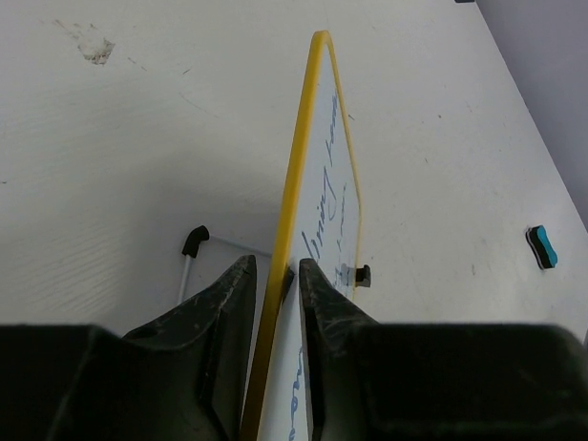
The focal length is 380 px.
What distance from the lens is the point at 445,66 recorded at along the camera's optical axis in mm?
626

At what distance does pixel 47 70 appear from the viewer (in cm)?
25.0

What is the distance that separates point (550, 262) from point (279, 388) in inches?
25.95

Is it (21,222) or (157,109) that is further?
(157,109)

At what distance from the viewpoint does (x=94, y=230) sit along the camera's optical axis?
0.794ft

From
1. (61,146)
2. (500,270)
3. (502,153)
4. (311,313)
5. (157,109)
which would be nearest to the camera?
(311,313)

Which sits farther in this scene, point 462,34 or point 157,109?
point 462,34

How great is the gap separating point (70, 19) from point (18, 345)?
31.1 cm

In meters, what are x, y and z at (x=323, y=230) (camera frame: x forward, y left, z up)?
(0.199, -0.015, -0.005)

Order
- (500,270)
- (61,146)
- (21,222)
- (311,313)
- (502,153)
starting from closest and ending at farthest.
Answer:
(311,313), (21,222), (61,146), (500,270), (502,153)

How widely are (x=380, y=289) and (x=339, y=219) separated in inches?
6.53

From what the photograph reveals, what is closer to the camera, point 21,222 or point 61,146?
point 21,222

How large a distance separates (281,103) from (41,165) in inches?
8.60

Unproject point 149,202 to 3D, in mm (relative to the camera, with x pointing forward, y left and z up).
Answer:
(268, 104, 13)

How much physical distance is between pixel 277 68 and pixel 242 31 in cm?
4.8

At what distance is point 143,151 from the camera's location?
0.276 m

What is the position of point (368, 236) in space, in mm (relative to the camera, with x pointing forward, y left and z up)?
(400, -80, -17)

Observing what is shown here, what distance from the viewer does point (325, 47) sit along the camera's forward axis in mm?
184

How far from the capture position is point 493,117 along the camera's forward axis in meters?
0.689

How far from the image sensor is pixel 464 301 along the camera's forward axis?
47.7 centimetres

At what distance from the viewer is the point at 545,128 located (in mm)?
856

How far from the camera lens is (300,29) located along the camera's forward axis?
1.386ft

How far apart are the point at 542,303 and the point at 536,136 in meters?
0.390
